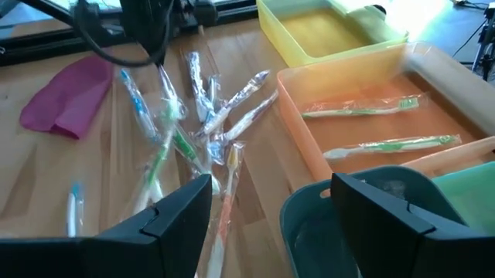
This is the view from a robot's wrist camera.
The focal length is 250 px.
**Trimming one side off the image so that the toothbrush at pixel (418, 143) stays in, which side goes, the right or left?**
Left

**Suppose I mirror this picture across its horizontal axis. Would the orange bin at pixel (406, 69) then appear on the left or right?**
Right

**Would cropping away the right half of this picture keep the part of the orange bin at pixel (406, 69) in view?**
No

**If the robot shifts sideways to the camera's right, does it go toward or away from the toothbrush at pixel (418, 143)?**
Toward

